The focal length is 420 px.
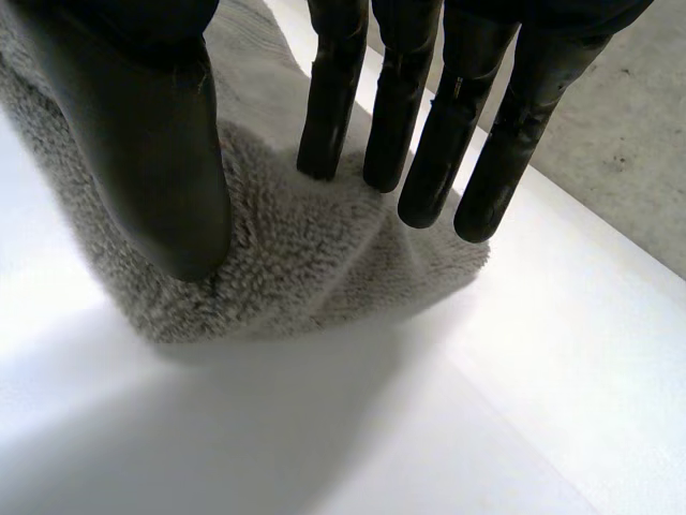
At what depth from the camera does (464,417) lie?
0.844ft

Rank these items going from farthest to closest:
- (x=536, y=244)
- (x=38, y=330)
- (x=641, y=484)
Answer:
(x=536, y=244), (x=641, y=484), (x=38, y=330)

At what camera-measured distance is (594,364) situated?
0.340 meters

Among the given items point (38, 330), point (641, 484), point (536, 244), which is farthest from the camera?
point (536, 244)

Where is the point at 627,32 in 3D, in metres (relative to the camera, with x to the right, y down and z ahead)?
(0.382, -0.293, 0.554)

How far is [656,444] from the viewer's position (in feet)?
0.994

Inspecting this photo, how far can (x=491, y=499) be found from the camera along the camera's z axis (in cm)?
22.8

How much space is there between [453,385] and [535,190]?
0.398 meters

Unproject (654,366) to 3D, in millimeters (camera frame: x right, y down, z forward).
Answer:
(279, 100, 371)

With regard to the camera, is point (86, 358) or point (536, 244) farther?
point (536, 244)

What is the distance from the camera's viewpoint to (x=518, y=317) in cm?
34.4

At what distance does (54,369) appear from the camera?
190 mm

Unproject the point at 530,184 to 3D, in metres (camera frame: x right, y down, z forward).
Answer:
(0.265, -0.097, 0.584)

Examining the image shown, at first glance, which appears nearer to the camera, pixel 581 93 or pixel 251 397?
pixel 251 397

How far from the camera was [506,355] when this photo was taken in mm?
308

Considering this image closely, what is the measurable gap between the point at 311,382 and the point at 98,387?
0.342ft

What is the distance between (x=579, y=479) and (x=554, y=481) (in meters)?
0.020

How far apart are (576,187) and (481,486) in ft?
1.755

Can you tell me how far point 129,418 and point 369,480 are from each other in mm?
119

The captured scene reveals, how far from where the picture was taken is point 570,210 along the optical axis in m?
0.572

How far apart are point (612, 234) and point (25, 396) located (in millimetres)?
650

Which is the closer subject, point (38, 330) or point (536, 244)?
point (38, 330)

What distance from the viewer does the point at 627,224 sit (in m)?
0.598
